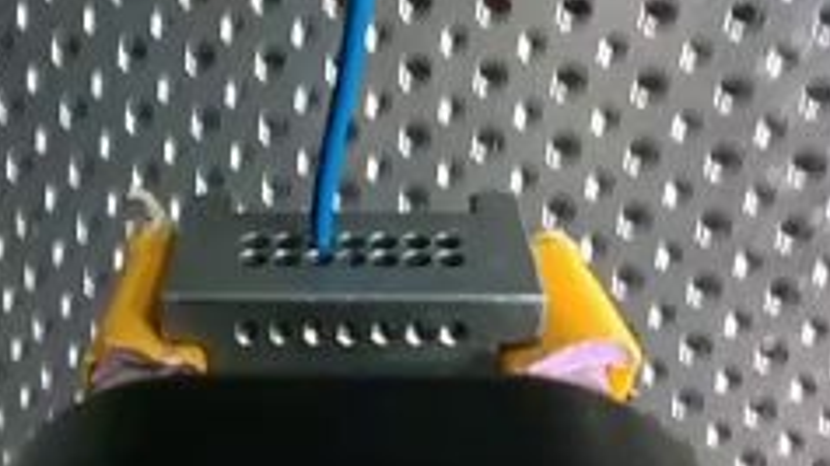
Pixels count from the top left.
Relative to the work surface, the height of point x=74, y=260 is 0.0 centimeters.
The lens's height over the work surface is 25.9 centimeters.
